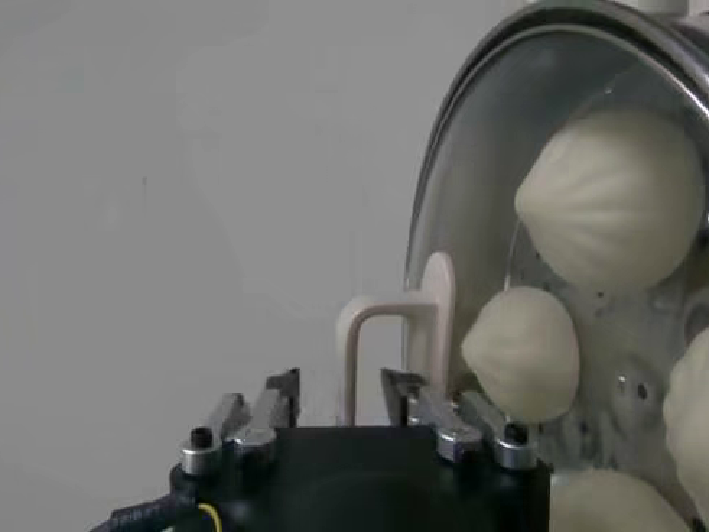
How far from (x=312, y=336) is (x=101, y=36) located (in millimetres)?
376

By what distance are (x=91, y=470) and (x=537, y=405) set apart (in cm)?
48.6

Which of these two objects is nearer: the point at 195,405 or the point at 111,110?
the point at 111,110

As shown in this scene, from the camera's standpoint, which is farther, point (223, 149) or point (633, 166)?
point (223, 149)

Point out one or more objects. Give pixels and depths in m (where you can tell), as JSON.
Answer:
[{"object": "baozi", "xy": [608, 195], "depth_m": 0.189}, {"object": "handle", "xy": [348, 356]}]

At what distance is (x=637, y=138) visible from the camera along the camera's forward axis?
19.2 cm

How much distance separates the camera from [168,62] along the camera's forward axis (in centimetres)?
46.9

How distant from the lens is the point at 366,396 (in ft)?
1.762

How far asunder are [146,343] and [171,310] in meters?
0.046

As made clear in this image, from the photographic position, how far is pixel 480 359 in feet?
0.902

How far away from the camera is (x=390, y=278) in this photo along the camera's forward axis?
52.0 centimetres

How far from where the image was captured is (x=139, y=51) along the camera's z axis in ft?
1.522

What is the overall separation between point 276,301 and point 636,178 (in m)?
0.383

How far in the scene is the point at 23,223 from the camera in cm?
46.6

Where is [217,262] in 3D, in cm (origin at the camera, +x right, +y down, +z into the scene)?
(-14.7, -0.4, 49.9)

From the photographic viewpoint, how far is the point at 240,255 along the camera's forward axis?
1.644ft

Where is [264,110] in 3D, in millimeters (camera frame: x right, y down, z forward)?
(-93, -160, 484)

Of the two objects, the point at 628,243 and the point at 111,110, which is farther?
the point at 111,110
